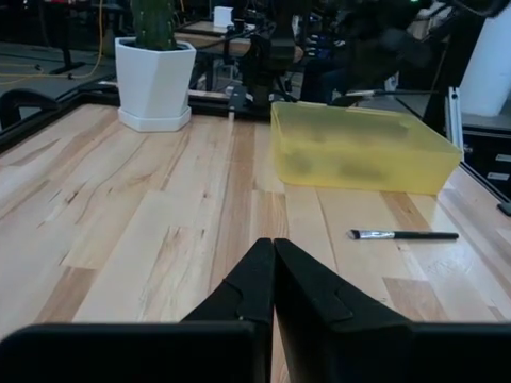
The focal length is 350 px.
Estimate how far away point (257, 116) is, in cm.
70.6
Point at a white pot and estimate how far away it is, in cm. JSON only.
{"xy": [153, 72], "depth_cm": 55.1}
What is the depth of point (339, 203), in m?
0.451
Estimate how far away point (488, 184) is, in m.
0.538
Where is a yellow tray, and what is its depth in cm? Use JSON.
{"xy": [355, 148], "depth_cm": 45.3}
